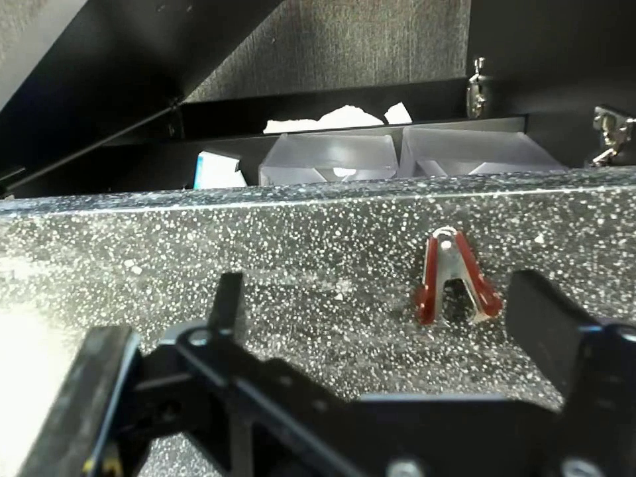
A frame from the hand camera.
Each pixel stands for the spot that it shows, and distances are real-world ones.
dist the spot at pixel <68, 354> to the spot at pixel <582, 369>:
36.1 cm
sensor-to-spot at pixel <573, 391> distance:
9.4 cm
the spot at pixel <610, 158> camera distance:
41.5 cm
nearest to cam (the spot at pixel <68, 354>|the spot at pixel <577, 245>):
The spot at pixel <577, 245>
camera-to-spot at pixel <469, 314> distance:
31.7 cm
the spot at pixel <377, 57> or the spot at pixel <582, 369> farther away:
The spot at pixel <377, 57>
